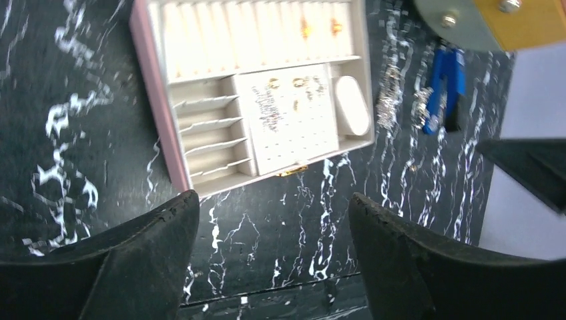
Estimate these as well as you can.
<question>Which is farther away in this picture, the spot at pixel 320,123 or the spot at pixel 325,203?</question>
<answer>The spot at pixel 325,203.</answer>
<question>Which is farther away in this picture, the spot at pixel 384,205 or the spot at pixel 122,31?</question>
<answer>The spot at pixel 384,205.</answer>
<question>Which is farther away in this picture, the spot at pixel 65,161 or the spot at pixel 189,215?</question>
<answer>The spot at pixel 65,161.</answer>
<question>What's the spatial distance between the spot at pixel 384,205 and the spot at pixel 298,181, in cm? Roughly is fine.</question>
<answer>20 cm.</answer>
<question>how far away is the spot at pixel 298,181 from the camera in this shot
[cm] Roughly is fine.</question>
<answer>41 cm.</answer>
